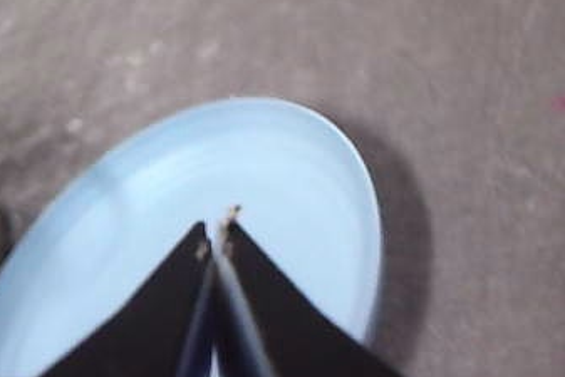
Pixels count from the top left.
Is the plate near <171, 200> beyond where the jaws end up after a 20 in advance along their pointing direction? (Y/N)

N

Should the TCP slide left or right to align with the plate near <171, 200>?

Left!

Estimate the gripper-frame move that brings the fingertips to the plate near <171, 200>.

Left by 0.8 in, then down by 4.2 in, then forward by 8.0 in

